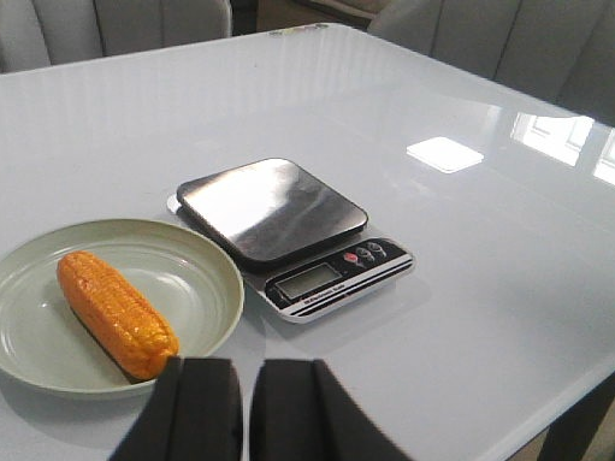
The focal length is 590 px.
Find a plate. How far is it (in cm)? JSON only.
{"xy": [25, 327], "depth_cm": 43.4}
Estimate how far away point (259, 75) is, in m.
0.909
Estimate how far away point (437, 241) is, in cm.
57.4
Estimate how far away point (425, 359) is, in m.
0.447
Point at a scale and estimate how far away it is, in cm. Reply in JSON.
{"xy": [301, 243], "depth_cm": 49.2}
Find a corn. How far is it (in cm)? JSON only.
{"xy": [124, 324], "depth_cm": 39.3}
